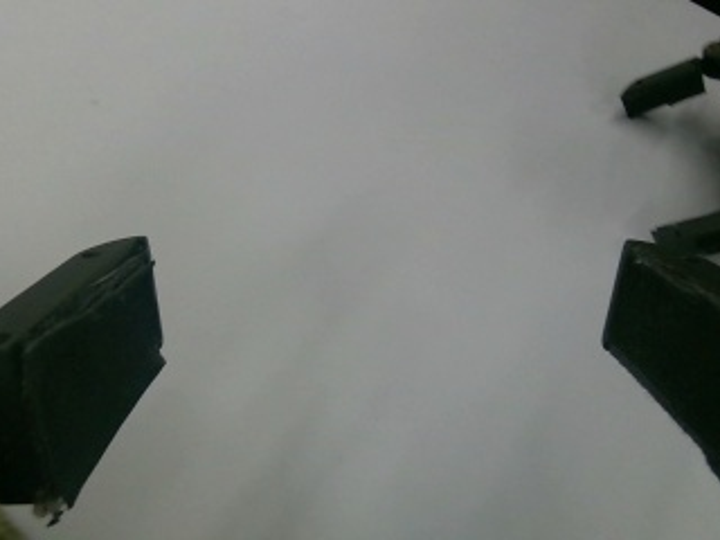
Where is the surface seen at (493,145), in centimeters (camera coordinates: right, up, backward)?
(7.7, 7.2, -28.3)

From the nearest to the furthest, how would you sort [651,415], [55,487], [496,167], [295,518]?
[55,487], [295,518], [651,415], [496,167]

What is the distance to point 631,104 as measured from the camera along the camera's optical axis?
296mm

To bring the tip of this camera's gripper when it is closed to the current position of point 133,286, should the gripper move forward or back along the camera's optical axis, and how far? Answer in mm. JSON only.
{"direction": "back", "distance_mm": 29}

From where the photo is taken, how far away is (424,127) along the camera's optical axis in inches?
11.10

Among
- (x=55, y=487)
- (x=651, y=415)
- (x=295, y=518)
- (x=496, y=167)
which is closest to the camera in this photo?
(x=55, y=487)

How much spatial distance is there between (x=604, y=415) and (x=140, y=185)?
0.247 meters

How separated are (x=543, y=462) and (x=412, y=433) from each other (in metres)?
0.058

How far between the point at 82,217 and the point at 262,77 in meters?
0.127

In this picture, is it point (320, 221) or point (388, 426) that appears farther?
point (320, 221)

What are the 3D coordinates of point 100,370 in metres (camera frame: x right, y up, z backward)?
(-0.040, -0.015, -0.074)

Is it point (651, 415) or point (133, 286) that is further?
point (651, 415)

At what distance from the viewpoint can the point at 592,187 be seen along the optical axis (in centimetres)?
27.8

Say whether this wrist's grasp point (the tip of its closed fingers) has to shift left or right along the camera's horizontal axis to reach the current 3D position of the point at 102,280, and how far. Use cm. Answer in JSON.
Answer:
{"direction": "left", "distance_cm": 4.9}

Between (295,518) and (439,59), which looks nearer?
(295,518)

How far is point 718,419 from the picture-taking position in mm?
71

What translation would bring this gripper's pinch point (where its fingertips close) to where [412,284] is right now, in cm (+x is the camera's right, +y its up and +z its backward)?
(1.8, -0.5, -12.6)

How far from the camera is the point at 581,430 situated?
0.218 metres

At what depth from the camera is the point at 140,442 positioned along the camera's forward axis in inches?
7.55

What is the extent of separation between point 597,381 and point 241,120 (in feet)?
0.739

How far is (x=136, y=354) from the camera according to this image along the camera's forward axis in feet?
0.274

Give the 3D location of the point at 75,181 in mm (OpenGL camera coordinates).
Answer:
(-142, 44, -240)

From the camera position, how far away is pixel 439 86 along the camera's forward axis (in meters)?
0.298

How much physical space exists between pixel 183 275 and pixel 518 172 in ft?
0.616

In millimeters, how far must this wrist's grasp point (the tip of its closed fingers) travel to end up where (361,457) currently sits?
117

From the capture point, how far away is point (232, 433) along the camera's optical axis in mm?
198

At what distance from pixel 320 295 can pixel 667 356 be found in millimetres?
164
